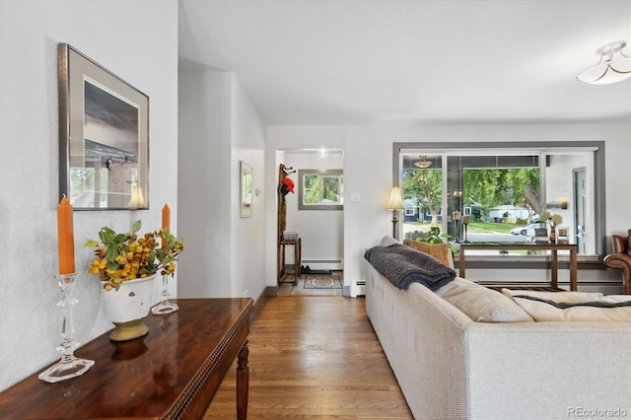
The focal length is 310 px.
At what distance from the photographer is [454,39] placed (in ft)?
7.41

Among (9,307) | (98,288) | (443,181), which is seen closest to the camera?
(9,307)

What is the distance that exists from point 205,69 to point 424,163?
3.39 meters

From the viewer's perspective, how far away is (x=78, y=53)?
948 mm

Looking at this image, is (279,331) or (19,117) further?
(279,331)

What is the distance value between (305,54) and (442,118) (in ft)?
8.44

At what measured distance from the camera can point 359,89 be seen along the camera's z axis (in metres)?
3.18

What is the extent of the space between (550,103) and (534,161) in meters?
1.31

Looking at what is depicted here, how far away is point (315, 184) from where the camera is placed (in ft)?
19.8

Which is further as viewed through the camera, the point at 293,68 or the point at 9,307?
the point at 293,68

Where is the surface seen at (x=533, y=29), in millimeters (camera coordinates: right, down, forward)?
(1521, -1260, 2131)

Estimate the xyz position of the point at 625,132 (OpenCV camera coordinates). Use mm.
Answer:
(4514, -1127, 4453)

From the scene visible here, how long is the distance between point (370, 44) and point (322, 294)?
323 centimetres

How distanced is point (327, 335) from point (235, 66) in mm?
2615

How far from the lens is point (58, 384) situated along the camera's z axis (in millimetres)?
741

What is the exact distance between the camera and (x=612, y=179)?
446cm

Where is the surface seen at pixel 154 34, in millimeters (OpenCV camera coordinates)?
(-772, -843, 1465)

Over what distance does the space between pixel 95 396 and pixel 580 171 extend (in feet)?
20.0

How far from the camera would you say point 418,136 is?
15.1ft

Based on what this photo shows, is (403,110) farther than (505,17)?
Yes

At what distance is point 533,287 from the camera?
4402mm

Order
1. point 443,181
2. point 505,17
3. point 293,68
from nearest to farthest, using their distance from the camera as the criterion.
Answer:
1. point 505,17
2. point 293,68
3. point 443,181

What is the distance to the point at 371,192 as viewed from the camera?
455 cm
